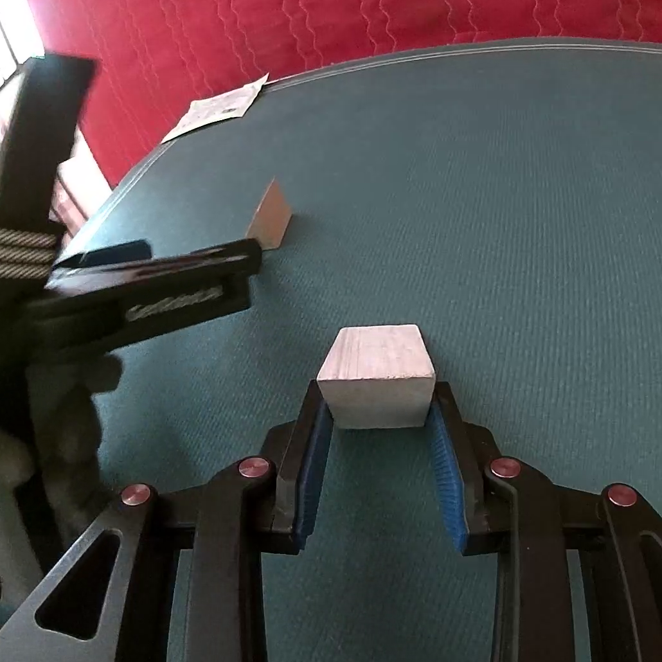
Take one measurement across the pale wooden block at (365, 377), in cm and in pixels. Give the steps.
Physical span: about 3.1 cm
Endpoints: (316, 380), (435, 375)
Span in the image = sqrt((435 - 316)^2 + (380 - 375)^2) = 119 px
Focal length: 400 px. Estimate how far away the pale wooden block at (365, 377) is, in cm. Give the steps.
Distance from the camera = focal length * physical span / span in the image = 400 * 3.1 / 119 = 10.4 cm
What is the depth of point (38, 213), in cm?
8.2
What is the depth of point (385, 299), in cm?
16.7
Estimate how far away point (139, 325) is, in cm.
10.6
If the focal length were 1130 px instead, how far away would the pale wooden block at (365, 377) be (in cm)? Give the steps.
Distance from the camera = focal length * physical span / span in the image = 1130 * 3.1 / 119 = 29.4 cm
